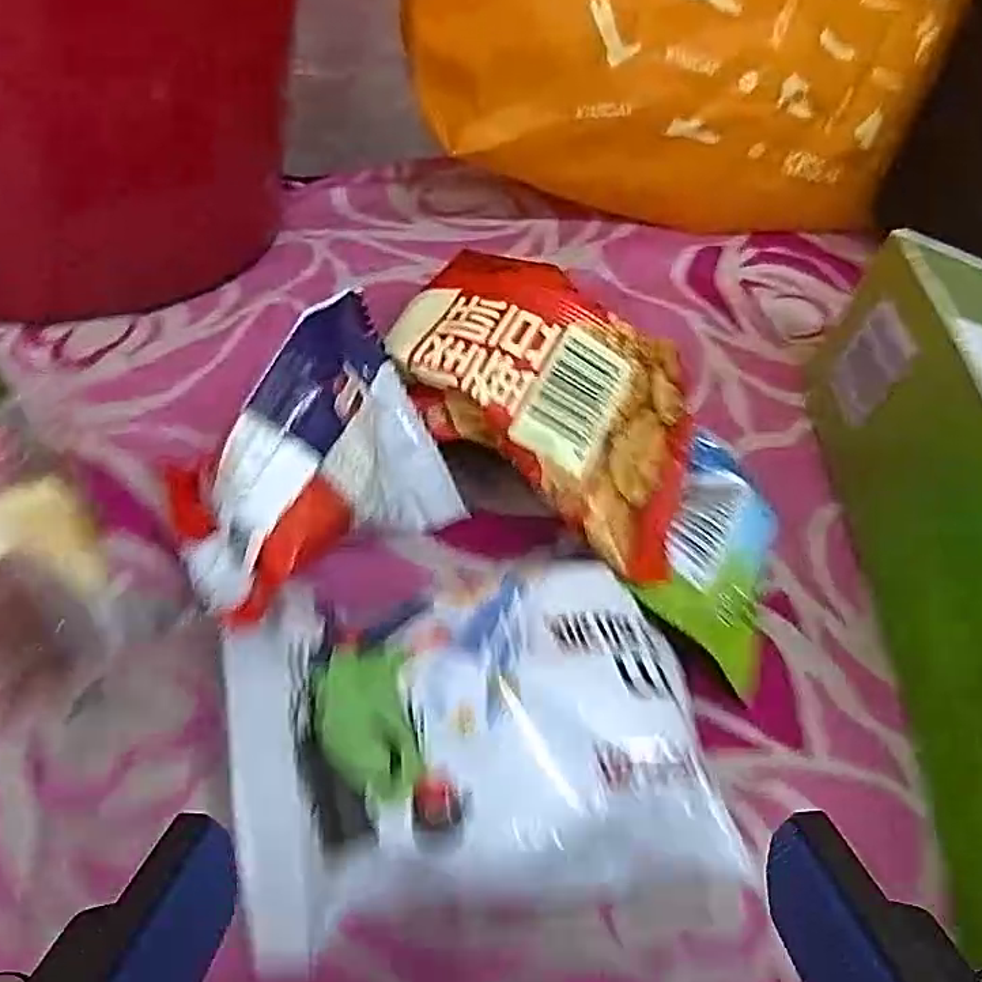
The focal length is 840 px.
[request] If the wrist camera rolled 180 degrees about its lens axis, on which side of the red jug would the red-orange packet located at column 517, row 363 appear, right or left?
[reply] left
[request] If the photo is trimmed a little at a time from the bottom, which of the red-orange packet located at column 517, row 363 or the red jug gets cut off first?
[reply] the red-orange packet
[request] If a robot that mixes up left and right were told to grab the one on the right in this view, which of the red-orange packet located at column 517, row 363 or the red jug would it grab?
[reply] the red jug
